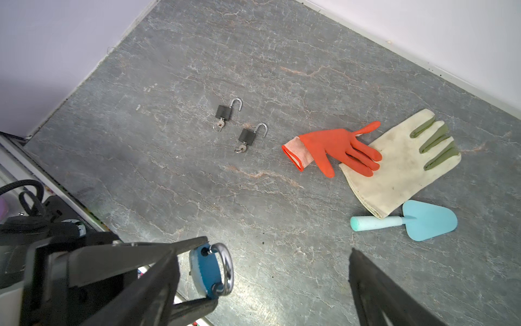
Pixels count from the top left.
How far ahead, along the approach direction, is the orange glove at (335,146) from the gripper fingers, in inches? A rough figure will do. 11 inches.
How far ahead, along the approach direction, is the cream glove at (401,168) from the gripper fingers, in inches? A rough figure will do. 11 inches.
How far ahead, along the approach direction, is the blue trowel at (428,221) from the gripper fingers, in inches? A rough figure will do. 8 inches.
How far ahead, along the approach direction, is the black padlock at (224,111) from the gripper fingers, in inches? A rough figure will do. 14 inches.
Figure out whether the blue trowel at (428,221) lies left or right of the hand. Right.
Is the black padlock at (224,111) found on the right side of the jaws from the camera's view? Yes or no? No.
